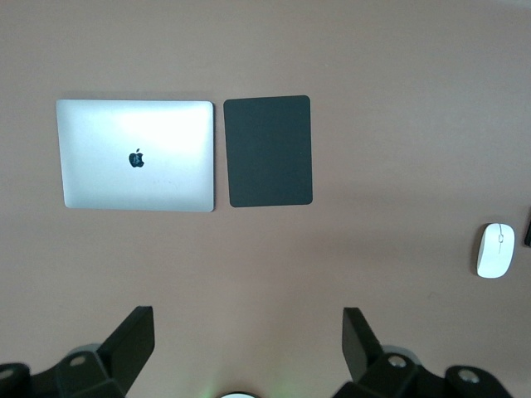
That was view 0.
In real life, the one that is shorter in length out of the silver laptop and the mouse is the mouse.
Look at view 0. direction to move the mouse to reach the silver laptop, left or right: left
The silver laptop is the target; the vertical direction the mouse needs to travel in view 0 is up.
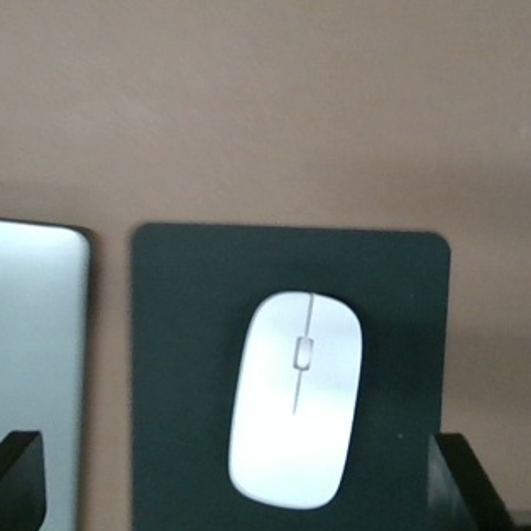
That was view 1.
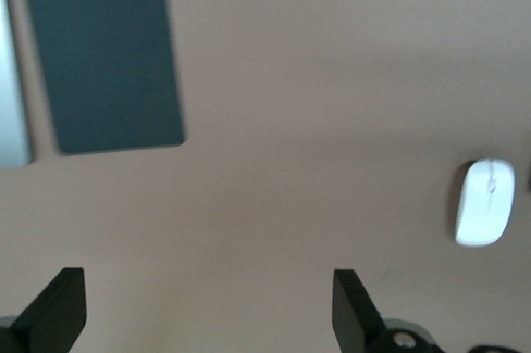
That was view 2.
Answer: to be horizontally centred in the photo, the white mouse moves left.
